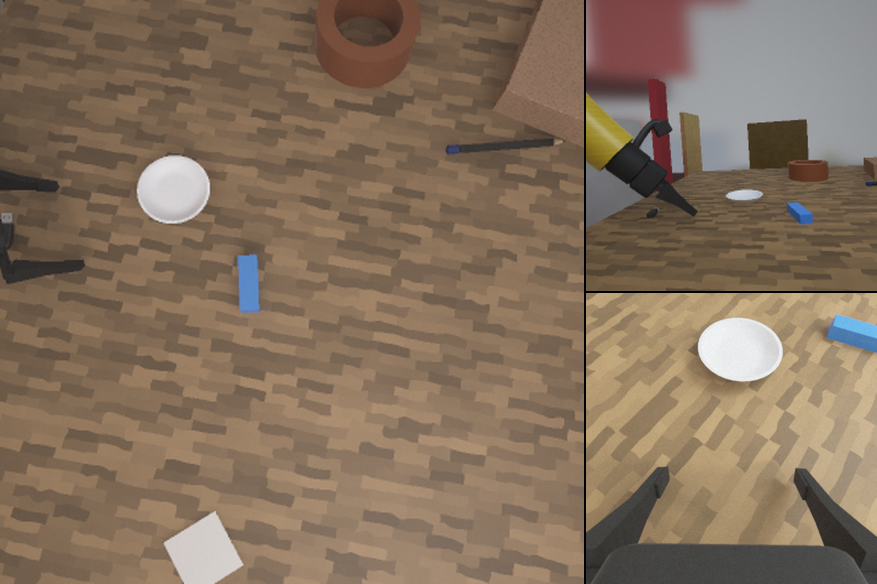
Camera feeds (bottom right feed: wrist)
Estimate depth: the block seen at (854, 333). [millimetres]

201 mm.

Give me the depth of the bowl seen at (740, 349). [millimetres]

196 mm.

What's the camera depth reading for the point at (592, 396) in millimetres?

171 mm.

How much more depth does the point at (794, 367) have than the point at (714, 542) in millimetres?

64 mm.

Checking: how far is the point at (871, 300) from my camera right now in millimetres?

246 mm.

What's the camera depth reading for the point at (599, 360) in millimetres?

186 mm.

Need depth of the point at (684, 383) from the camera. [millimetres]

181 mm.

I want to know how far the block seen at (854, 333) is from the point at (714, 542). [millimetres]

234 mm.

